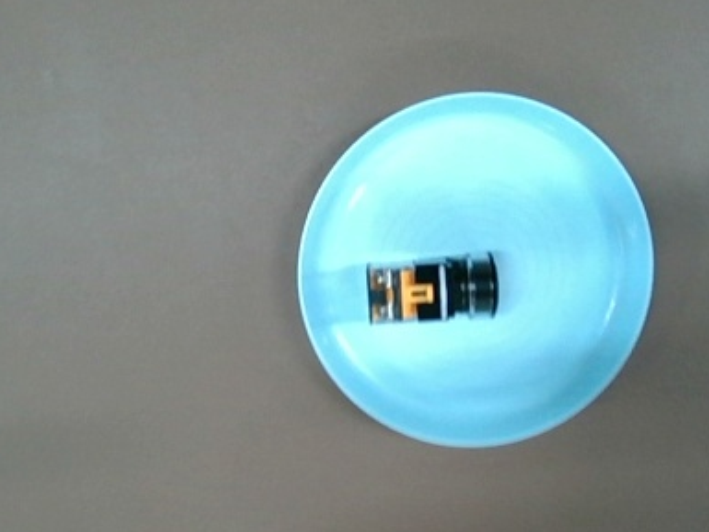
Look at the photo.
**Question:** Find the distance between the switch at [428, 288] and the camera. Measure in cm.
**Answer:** 35.3

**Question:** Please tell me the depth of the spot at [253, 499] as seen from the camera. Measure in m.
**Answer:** 0.406

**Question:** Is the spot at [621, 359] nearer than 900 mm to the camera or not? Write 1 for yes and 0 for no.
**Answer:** 1

